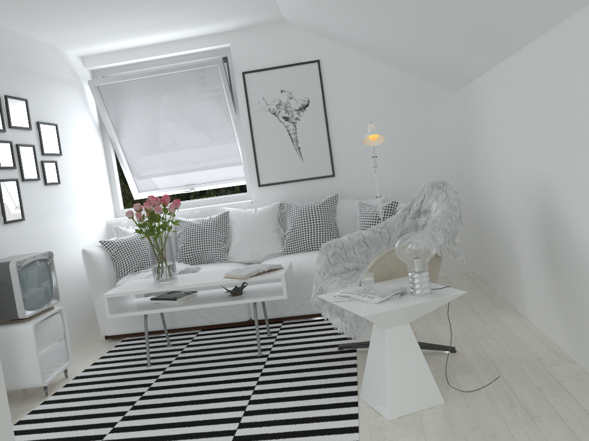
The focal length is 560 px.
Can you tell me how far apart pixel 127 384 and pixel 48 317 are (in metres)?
0.69

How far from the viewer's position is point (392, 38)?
4014 mm

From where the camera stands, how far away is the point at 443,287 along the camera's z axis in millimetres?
2583

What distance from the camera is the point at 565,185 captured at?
2.68 meters

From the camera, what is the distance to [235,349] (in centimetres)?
381

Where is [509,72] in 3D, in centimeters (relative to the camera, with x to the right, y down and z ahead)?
(126, -87, 331)

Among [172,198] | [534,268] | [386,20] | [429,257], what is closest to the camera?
[429,257]

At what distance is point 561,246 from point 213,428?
193cm

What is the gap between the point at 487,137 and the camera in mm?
4045

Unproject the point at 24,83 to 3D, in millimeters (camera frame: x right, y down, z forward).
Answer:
(-2070, -1053, 4273)

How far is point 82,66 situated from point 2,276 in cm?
272

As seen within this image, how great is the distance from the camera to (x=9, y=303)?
10.7ft

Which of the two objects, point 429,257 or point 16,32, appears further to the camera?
point 16,32

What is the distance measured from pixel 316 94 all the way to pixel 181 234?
1763 millimetres

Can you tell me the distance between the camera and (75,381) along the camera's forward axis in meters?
3.59

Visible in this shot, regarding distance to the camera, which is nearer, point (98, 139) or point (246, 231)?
point (246, 231)

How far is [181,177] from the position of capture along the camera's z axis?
5827 millimetres

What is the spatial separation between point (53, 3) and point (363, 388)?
3185 millimetres

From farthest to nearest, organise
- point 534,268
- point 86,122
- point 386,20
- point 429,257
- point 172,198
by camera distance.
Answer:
point 172,198
point 86,122
point 386,20
point 534,268
point 429,257

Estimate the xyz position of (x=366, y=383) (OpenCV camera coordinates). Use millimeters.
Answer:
(344, 777, 2700)

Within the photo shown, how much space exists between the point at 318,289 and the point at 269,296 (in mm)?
367

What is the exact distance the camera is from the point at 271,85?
16.9 ft

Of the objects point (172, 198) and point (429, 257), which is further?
point (172, 198)
